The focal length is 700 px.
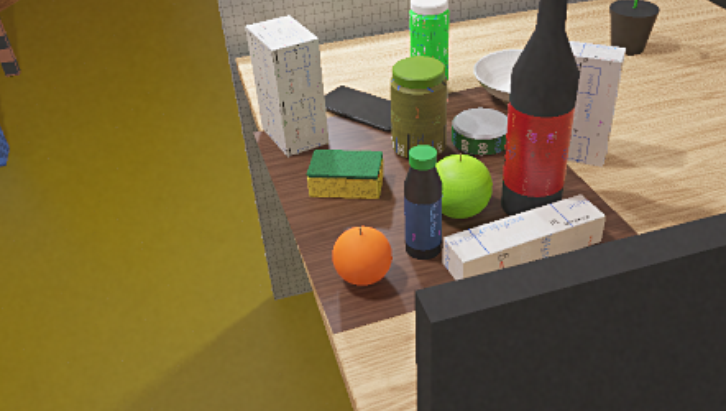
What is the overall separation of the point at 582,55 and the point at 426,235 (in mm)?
315

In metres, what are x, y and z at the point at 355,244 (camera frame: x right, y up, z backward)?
(-0.008, -0.042, -0.760)

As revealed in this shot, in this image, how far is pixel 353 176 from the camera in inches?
35.63

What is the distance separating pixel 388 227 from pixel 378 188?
0.06 metres

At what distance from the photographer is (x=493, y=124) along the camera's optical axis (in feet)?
3.26

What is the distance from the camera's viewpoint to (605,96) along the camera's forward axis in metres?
0.89

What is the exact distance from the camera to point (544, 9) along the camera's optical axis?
0.73 m

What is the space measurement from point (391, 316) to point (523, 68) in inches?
12.09

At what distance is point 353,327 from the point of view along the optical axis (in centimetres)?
74.3

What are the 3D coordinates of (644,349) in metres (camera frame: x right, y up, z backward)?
(0.139, -0.071, -0.338)

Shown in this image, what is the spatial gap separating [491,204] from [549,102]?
18.0 centimetres

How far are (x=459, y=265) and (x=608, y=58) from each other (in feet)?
1.10

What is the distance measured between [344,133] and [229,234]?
93.5 centimetres

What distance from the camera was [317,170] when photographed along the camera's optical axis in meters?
0.92

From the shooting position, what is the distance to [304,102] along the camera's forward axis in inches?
38.79

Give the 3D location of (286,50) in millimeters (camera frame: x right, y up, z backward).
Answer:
(-100, 204, -930)

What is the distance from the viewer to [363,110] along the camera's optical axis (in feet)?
3.60

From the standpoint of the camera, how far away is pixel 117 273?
1.81 metres
